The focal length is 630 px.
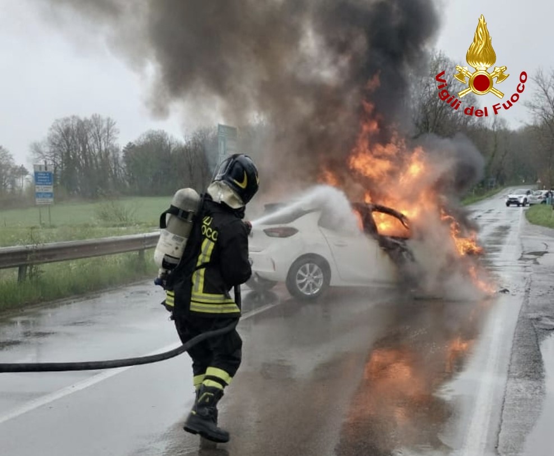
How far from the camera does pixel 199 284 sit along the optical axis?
392cm

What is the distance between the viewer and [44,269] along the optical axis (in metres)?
11.4

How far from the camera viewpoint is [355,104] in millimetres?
13031

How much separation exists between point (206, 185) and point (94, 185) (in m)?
32.0

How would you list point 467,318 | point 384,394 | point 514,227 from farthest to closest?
point 514,227 > point 467,318 > point 384,394

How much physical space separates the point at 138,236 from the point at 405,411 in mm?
8809

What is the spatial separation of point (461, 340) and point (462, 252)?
3.84 m

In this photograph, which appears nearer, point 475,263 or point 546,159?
point 475,263

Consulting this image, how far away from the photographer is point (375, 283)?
962cm

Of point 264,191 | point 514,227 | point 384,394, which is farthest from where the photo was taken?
point 514,227

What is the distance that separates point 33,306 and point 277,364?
4.81 metres

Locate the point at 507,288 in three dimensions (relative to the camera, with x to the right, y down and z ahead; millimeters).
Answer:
(3857, 1010, 10508)

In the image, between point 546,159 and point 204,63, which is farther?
point 546,159

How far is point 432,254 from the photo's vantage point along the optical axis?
995cm

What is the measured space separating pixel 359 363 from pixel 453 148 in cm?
754

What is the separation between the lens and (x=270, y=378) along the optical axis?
5516mm

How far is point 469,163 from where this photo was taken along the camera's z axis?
12555 millimetres

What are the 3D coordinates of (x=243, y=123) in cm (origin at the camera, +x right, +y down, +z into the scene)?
(-76, -236, 1422)

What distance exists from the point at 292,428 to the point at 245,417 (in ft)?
1.31

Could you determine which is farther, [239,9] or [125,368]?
[239,9]

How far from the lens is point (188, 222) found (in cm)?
393

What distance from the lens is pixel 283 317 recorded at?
26.9ft

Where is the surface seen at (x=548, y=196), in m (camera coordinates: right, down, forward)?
(23.34, -2.68, 54.00)
